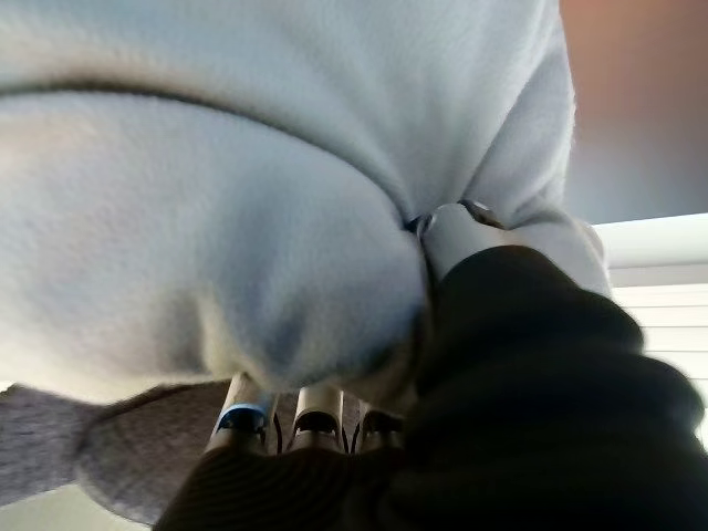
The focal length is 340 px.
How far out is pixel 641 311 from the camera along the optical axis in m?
1.018

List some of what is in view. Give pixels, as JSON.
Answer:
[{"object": "cushion", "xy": [220, 220]}]

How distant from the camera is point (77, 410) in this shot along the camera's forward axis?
342mm

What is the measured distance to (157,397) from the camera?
40.7 cm

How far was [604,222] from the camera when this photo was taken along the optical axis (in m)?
0.643
